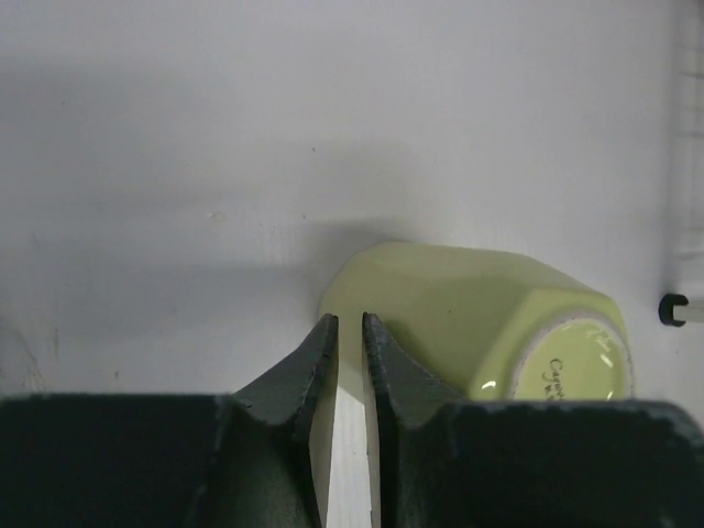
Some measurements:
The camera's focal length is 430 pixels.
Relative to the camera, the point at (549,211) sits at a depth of 25.5 centimeters.
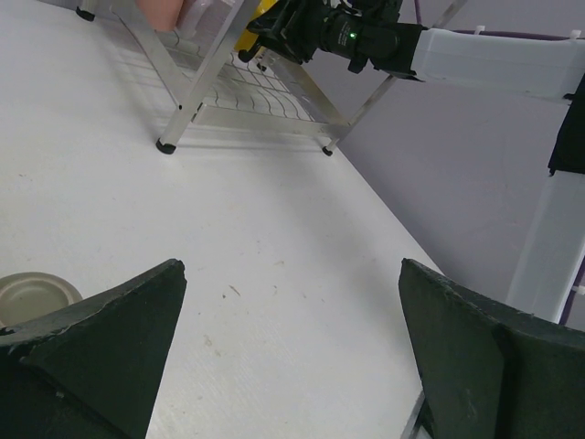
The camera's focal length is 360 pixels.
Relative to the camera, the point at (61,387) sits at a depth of 7.0 centimeters.
